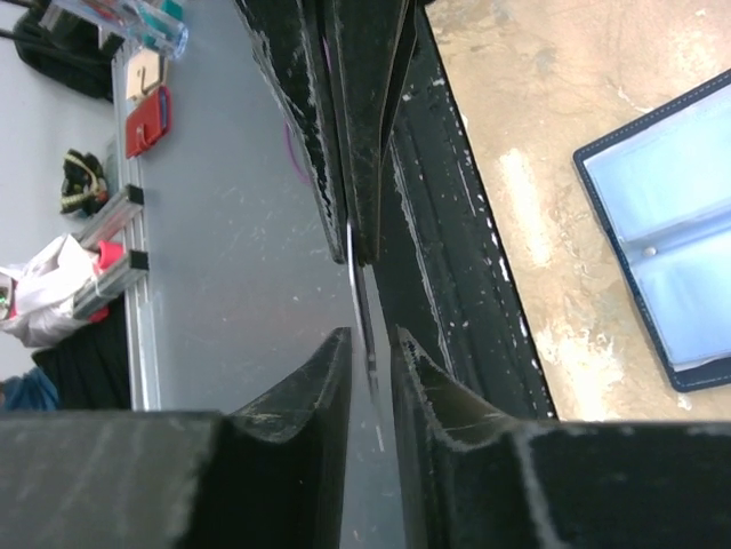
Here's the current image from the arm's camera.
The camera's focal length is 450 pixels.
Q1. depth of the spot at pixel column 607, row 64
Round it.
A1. 11 inches

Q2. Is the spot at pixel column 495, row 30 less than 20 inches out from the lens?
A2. yes

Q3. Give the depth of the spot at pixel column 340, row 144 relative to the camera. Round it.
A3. 4 inches

